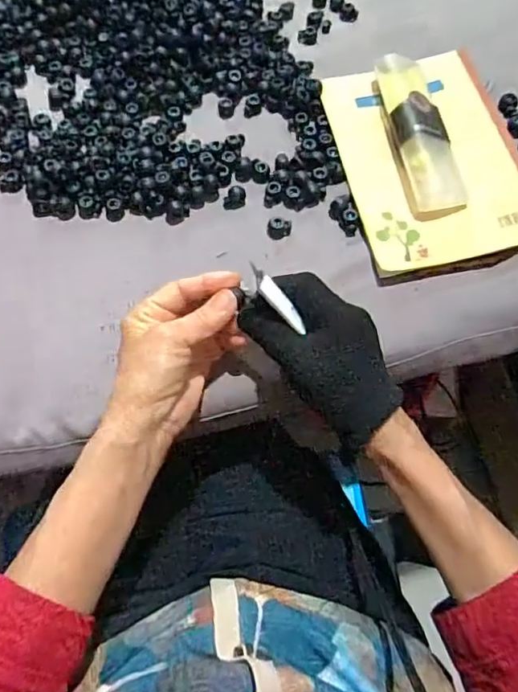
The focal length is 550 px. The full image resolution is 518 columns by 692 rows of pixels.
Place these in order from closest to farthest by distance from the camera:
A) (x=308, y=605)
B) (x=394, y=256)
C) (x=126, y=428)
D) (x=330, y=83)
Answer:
(x=126, y=428) < (x=308, y=605) < (x=394, y=256) < (x=330, y=83)

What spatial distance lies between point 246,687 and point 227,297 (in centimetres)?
21.5

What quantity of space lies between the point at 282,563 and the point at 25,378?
23.7 centimetres

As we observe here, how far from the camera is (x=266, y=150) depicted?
47.9cm

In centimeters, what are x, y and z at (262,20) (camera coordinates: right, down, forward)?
(0.3, -33.5, 52.9)

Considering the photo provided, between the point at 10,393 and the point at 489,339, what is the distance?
0.366m

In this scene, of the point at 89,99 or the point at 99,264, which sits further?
the point at 89,99

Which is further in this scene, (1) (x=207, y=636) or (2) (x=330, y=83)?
(2) (x=330, y=83)

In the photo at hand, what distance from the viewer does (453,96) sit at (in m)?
0.485

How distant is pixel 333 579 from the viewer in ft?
1.415

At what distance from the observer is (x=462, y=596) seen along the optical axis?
0.351 meters

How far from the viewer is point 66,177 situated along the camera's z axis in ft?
1.468

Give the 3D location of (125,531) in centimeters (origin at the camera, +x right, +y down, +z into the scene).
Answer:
(-8.0, 10.7, 34.2)

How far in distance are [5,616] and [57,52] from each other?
474mm

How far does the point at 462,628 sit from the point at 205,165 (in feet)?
1.234

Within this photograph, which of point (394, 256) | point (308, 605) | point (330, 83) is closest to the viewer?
point (308, 605)

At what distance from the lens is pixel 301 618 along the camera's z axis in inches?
14.03

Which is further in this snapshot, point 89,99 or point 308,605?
point 89,99

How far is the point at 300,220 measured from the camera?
45.7 centimetres

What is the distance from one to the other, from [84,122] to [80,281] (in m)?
0.159

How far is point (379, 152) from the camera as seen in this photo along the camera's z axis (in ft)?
1.537

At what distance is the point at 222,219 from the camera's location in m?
0.457

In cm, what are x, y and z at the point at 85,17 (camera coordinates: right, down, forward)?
(-17.2, -32.7, 50.8)
